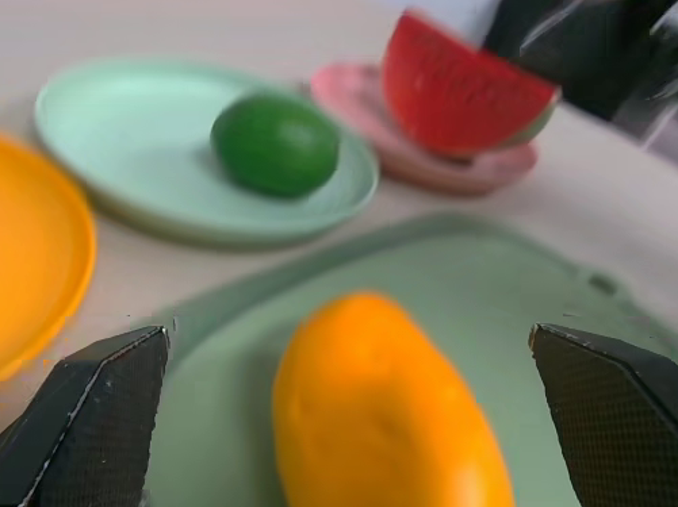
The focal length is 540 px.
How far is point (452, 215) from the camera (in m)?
0.326
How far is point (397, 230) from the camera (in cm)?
29.4
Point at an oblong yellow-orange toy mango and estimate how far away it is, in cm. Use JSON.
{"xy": [391, 464], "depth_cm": 13.1}
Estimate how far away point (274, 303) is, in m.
0.220
